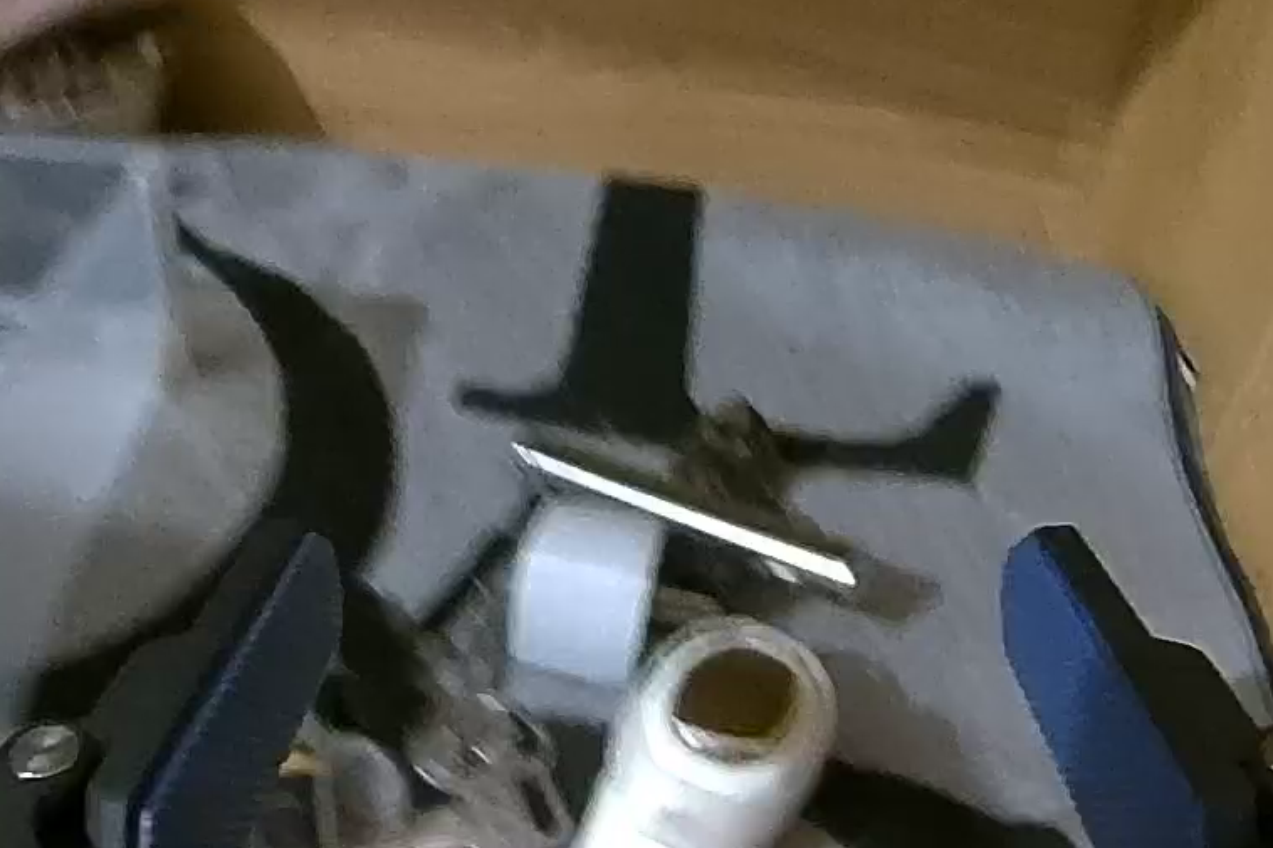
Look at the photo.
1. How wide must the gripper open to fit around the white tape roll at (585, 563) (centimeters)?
3.3 cm wide.
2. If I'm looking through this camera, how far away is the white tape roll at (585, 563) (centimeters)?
Roughly 23.0 cm from the viewpoint.
